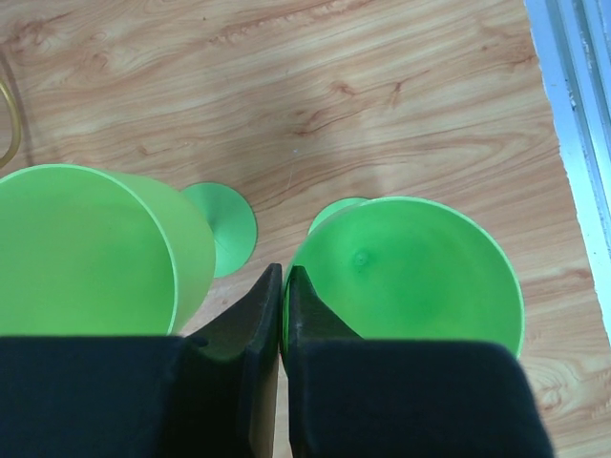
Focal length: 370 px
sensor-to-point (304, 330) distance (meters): 0.08
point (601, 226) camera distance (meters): 0.28
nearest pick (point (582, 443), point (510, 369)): point (510, 369)
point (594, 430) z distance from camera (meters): 0.29
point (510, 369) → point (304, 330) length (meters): 0.05
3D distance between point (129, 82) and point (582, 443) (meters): 0.45
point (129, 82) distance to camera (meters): 0.28
